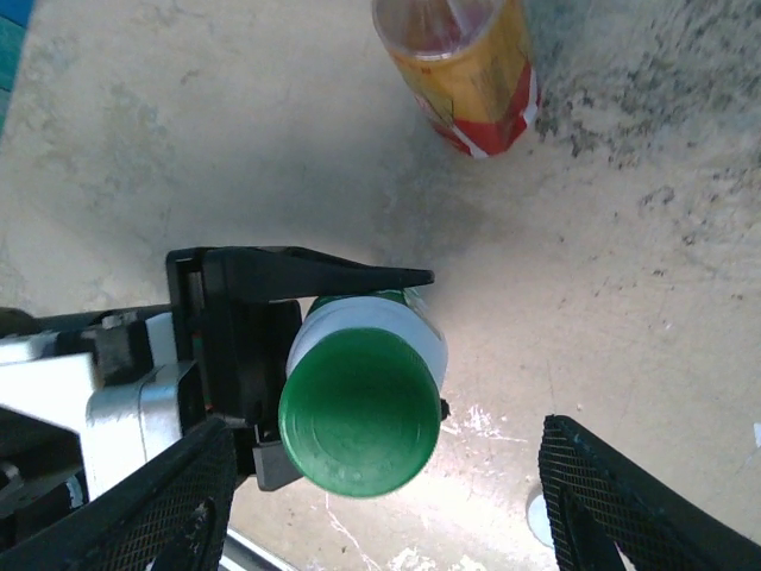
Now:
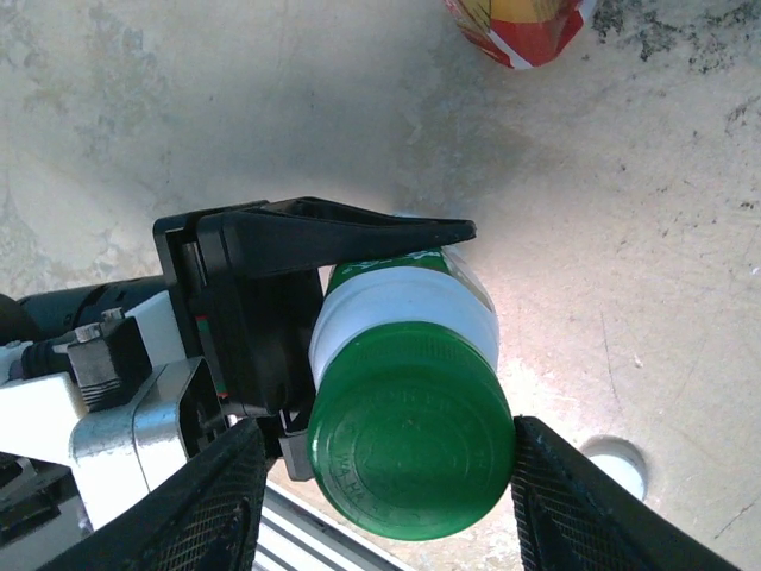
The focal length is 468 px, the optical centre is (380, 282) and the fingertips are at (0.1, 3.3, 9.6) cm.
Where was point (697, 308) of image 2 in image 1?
[625, 358]
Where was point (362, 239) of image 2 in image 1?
[339, 277]
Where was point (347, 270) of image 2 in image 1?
[324, 299]
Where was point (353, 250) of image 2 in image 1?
[331, 285]
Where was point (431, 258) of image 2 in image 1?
[393, 294]
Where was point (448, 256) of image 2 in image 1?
[408, 295]
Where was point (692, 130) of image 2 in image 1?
[614, 211]
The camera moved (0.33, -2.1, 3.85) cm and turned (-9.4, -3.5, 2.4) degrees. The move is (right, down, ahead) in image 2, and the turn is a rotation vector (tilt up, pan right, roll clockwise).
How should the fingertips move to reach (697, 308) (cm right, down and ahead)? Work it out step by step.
Match in image 1: (625, 358)
Lens distortion: small
Without the rotation = (625, 358) rotated by (9.4, 3.5, -2.4) degrees = (661, 271)
Shift in y = 271 - 308 = -37 px
Pixels from centre = 271 - 282 = -11 px
Depth = (focal length * move down - pixels from centre * move ahead) / shift = (468 * (-2.1) - (-11) * 3.85) / (-37) = (-982.8 - (-42.35)) / (-37) = -940.45 / (-37) = 25.4 cm
Right of the camera ~ 17.4 cm
Down from the camera ~ 1.4 cm
Offset = (right, down, depth) - fingertips = (17.4, 1.4, 25.4) - (0.1, 3.3, 9.6) = (17.3, -1.9, 15.8) cm
Between the fingers? no
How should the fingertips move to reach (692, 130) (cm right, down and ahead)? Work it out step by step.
Match in image 1: (614, 211)
Lens distortion: small, but the parallax is too slight for a reliable depth
Depth by eye ~ 24.2 cm
Right of the camera ~ 16.4 cm
Down from the camera ~ -8.0 cm
Offset = (right, down, depth) - fingertips = (16.4, -8.0, 24.2) - (0.1, 3.3, 9.6) = (16.3, -11.3, 14.6) cm
Between the fingers? no
